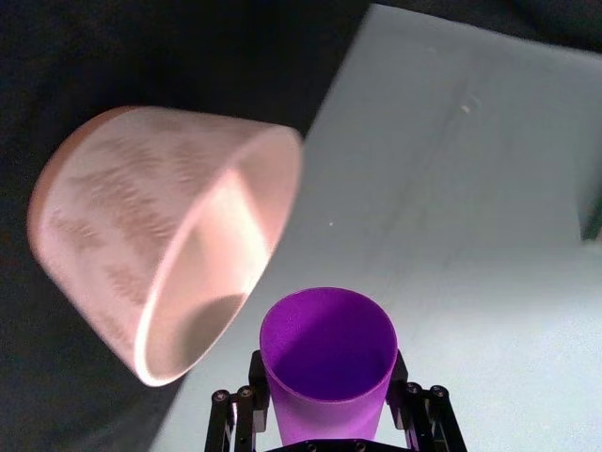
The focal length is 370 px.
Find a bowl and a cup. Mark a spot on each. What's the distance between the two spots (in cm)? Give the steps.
Bowl: at (113, 207), depth ≈ 13.2 cm
Cup: at (327, 363), depth ≈ 16.4 cm
Difference across the image ≈ 10.4 cm
Depth difference = 16.4 − 13.2 = 3.2 cm
Straight-line distance = √(difference across the image² + depth difference²) = √(10.4² + 3.2²) = 10.9 cm
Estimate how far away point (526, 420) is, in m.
0.667
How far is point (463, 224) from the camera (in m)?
0.711
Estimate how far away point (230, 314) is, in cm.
22.8
